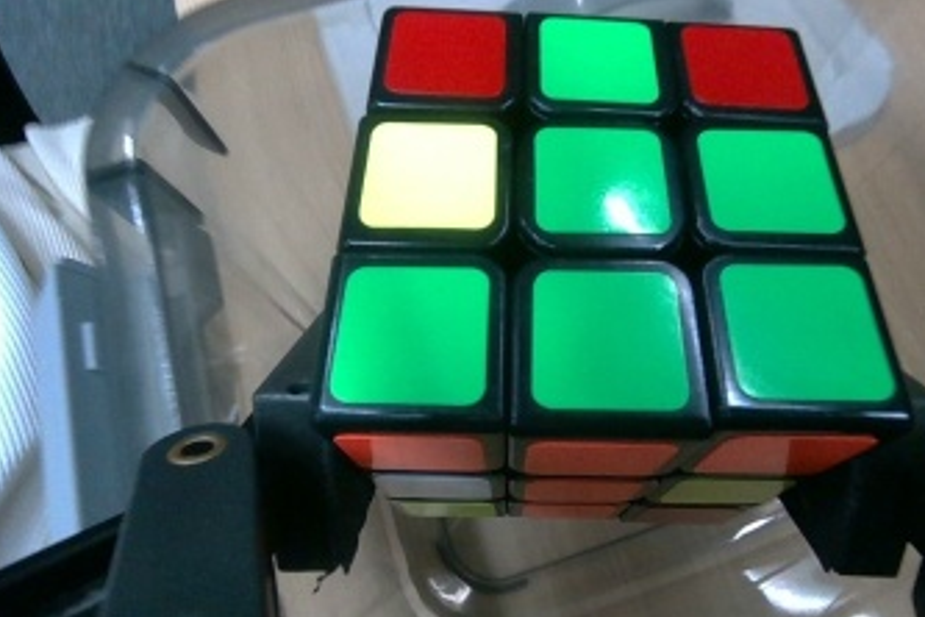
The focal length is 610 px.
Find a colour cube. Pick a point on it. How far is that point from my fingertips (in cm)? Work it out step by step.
Where the fingertips would meet: at (552, 340), depth ≈ 11.2 cm
Colour cube: at (609, 351), depth ≈ 5.4 cm
Forward = object depth − fingertip depth = 5.4 − 11.2 = -5.8 cm
Right of the fingertips ≈ 0.1 cm
Down from the fingertips ≈ -0.2 cm
Total distance = √(forward² + right² + down²) = √((-5.8)² + 0.1² + (-0.2)²) = 5.8 cm
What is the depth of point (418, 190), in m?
0.060
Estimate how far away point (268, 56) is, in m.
0.268
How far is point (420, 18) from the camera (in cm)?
6.9
